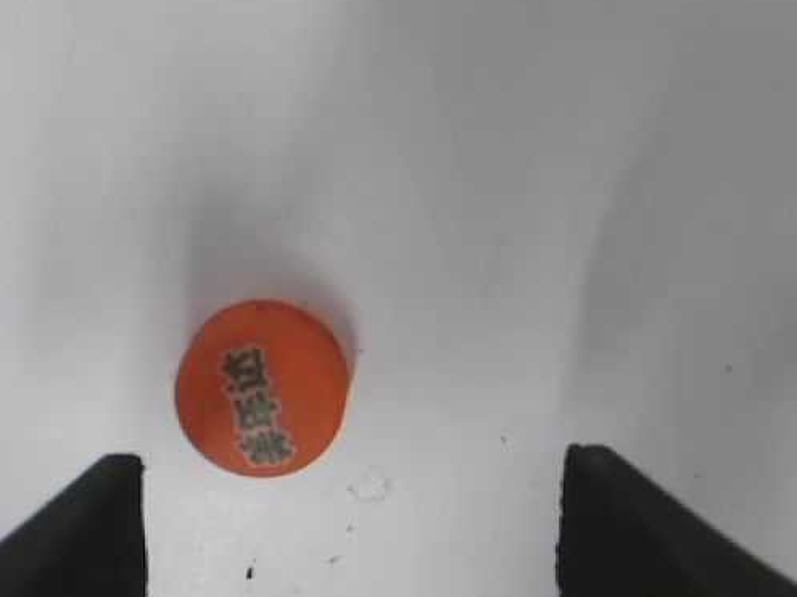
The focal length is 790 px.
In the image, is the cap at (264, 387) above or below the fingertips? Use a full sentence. In the image, the cap at (264, 387) is above the fingertips.
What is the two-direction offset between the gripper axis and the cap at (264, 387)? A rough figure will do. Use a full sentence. In its own frame, the gripper should go toward the cap at (264, 387) by 14 millimeters left and 14 millimeters up.
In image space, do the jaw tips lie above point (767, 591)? Yes.
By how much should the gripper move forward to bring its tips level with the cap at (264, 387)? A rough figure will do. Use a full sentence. The approach depth from the fingertips to the cap at (264, 387) is about 14 millimeters.
